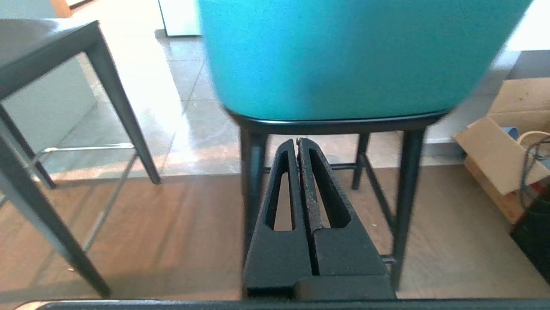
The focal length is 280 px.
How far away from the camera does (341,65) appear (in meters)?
0.287

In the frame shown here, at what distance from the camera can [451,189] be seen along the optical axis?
1.005 m

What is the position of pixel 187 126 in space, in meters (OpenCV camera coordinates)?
(-0.436, -0.143, 1.327)

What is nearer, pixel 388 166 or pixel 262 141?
pixel 262 141

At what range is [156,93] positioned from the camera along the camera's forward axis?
5.191ft

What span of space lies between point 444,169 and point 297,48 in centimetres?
103.7

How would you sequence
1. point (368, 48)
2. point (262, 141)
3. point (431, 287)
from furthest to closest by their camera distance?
1. point (431, 287)
2. point (262, 141)
3. point (368, 48)

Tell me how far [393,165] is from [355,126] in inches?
32.54

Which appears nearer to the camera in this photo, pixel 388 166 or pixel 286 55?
pixel 286 55

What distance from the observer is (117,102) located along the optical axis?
79.9 centimetres

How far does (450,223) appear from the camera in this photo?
2.943ft

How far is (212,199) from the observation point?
0.989m

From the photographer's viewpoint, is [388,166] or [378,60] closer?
[378,60]

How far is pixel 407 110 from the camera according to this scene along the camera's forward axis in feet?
1.129

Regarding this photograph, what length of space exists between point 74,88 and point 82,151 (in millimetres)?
372

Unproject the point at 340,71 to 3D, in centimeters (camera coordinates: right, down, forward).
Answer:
(6.7, -9.0, 29.2)

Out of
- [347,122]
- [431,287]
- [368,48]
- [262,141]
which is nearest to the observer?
[368,48]

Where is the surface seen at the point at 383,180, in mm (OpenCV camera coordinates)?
(398, 91, 1046)

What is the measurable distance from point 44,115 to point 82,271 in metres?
0.853

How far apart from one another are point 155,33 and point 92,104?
1252 mm

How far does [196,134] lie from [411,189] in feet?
3.303

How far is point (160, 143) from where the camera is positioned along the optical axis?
1.235m

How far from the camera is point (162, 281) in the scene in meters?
0.767
